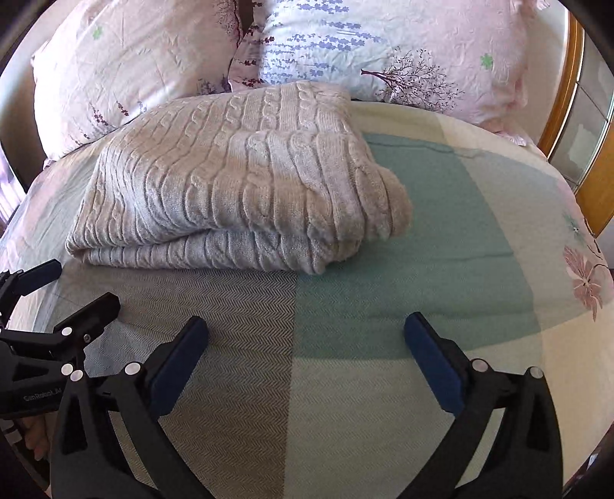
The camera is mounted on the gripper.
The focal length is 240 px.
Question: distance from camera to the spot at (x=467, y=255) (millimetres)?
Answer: Close to 129mm.

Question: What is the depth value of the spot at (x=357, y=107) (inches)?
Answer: The camera is 10.0in from the spot at (x=357, y=107).

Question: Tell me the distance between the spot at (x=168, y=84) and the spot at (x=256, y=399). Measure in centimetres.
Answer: It comes to 37.7cm.

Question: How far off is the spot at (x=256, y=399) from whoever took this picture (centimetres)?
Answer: Somewhere near 8.8cm.

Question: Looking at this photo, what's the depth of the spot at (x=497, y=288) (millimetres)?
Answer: Its depth is about 113mm.

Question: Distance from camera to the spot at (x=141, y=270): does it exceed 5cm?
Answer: yes

